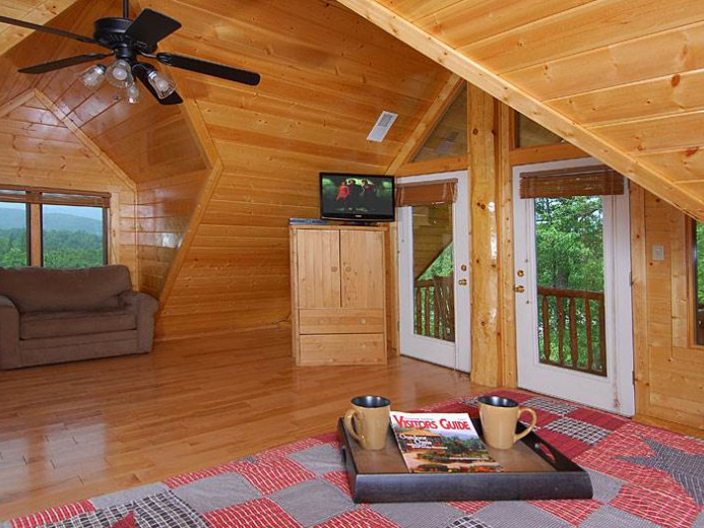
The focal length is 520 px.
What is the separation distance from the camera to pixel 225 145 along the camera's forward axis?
14.1 ft

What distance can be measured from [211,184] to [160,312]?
2.03 meters

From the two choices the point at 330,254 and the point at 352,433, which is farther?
the point at 330,254

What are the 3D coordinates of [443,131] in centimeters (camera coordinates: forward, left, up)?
(482, -84, 122)

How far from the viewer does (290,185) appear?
5.08 meters

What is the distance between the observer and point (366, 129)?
188 inches

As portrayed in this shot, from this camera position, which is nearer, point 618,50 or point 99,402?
point 618,50

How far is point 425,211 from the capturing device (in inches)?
194

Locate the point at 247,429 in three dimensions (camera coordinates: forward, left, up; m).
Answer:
(3.21, 0.64, -1.01)

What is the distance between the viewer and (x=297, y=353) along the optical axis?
482 cm

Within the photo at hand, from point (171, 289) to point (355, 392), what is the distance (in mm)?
2675

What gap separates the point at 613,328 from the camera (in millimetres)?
3512

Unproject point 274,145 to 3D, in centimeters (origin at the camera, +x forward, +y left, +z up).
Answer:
(453, 67, 102)

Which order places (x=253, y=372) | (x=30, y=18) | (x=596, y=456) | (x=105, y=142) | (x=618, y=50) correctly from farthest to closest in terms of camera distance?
1. (x=105, y=142)
2. (x=253, y=372)
3. (x=30, y=18)
4. (x=618, y=50)
5. (x=596, y=456)

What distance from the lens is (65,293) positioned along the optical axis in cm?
530

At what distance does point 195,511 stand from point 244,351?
472 cm

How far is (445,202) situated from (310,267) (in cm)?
136

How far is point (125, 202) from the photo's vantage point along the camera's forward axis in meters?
6.08

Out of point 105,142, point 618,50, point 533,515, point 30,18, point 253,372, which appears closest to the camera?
point 533,515

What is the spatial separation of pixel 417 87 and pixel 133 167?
3184mm

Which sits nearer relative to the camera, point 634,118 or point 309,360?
point 634,118

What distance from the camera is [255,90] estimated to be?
395 centimetres

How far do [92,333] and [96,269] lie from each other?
873mm
